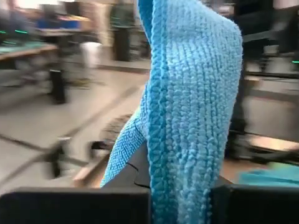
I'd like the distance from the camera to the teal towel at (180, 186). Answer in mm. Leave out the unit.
64
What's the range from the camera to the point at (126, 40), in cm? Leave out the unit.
561
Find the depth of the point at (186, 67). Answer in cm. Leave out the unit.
8
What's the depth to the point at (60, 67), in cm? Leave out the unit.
335
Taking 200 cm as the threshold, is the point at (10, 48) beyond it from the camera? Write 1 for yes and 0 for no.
1
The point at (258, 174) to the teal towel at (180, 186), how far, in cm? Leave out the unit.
58
